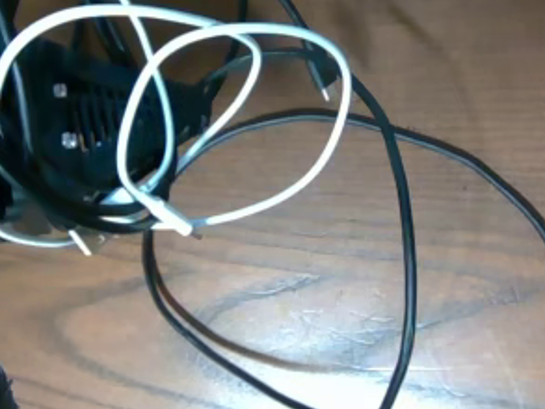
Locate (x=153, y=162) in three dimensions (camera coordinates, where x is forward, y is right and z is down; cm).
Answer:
(24.9, -4.8, -1.7)

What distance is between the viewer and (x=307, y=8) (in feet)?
1.12

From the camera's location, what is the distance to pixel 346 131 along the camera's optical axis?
335mm

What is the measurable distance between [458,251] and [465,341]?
4.7 centimetres

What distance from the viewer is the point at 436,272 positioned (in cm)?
32.1

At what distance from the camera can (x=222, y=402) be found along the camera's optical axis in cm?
35.5

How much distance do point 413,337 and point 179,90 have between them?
179mm

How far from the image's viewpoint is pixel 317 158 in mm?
340

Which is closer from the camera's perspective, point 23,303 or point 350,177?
point 350,177

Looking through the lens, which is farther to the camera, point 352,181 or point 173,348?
point 173,348

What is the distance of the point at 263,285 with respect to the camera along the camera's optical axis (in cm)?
34.8

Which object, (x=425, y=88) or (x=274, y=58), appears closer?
(x=425, y=88)

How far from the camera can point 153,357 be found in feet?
1.21

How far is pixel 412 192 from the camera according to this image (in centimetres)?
32.5

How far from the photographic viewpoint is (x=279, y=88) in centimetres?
34.6

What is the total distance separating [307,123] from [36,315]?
210mm

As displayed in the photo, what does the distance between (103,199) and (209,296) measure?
0.456 ft

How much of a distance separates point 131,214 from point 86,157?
0.03m

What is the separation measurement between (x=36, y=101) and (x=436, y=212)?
0.674 ft

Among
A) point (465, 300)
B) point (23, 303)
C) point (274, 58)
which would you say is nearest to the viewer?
point (465, 300)

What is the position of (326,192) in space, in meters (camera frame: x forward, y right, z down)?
(0.338, 0.031, -0.007)

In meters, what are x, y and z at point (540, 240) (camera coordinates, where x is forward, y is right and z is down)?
(0.307, 0.139, 0.019)

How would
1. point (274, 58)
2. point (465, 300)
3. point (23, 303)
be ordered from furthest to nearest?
point (23, 303), point (274, 58), point (465, 300)
